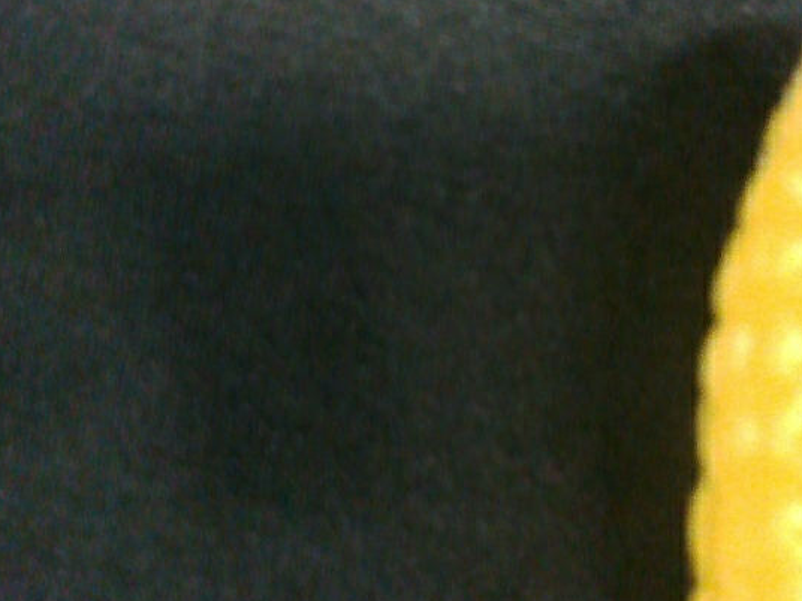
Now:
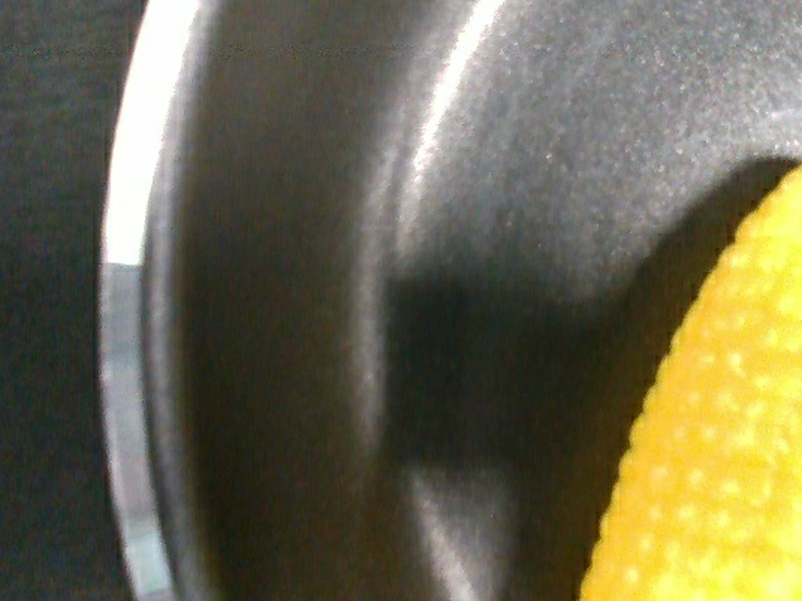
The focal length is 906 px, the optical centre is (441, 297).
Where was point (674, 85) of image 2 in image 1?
out of view
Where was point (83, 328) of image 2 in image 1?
out of view
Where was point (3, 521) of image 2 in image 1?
out of view
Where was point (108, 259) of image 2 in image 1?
out of view
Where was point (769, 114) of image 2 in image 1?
out of view
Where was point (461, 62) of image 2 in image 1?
out of view
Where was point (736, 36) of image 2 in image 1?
out of view
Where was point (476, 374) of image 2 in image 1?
out of view
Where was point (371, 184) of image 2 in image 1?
out of view
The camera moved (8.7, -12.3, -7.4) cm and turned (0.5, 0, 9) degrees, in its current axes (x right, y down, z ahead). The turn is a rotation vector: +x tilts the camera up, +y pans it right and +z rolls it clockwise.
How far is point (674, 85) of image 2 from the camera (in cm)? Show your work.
Match in image 1: out of view, so can't triangulate
Depth by eye ≈ 13.6 cm
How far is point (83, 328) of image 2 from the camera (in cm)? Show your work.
Match in image 1: out of view, so can't triangulate
Depth by eye ≈ 14.0 cm
